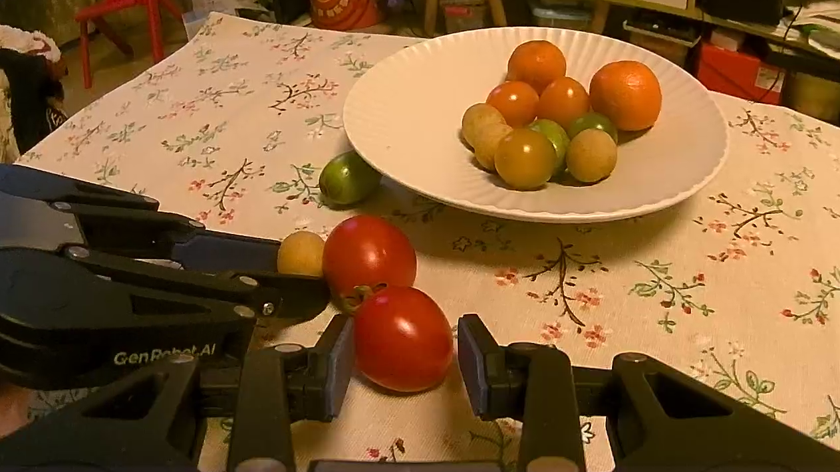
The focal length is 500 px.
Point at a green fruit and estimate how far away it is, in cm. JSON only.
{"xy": [348, 177], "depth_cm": 25.2}
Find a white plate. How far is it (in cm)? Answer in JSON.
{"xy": [403, 112], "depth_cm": 28.5}
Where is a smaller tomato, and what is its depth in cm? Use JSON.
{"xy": [514, 96], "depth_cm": 27.7}
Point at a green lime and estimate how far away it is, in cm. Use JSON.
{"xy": [592, 120], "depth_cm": 24.7}
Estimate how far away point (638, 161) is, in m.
0.24
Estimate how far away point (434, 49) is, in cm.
32.4
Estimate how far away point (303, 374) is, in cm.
10.0
